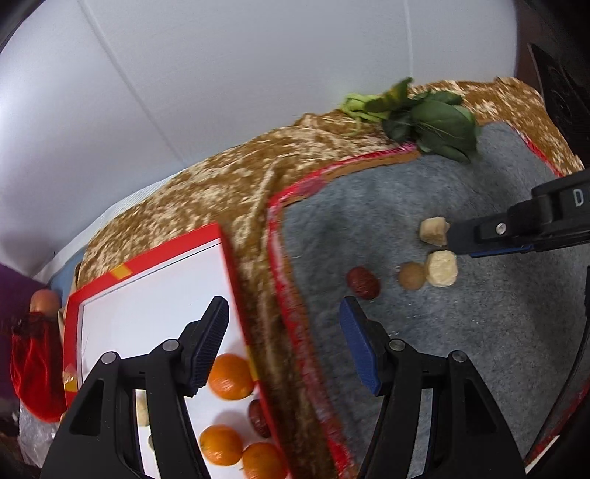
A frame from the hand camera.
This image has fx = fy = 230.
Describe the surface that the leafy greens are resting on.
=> They are resting on a grey fuzzy mat with a red and brown edge, laid over a mottled brown cloth.
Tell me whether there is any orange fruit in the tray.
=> Yes, there is.
Tell which is farther away: the brown mottled cloth at x=229, y=184 or the flat red-rimmed white tray at x=155, y=291. Use a full sentence.
=> Comparing the flat red-rimmed white tray at x=155, y=291 and the brown mottled cloth at x=229, y=184, the more distant object is the brown mottled cloth.
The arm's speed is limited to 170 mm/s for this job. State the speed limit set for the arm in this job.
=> The arm's speed limit is 170 mm/s.
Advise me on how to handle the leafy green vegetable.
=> Grip it gently so that the leaves don't get crushed or torn.
What is the direct line distance between pixel x=294, y=349 and the brown mottled cloth at x=229, y=184, in cm? Use a full sentence.
=> The Euclidean distance from pixel x=294, y=349 to the brown mottled cloth at x=229, y=184 measures 18.8 centimetres.
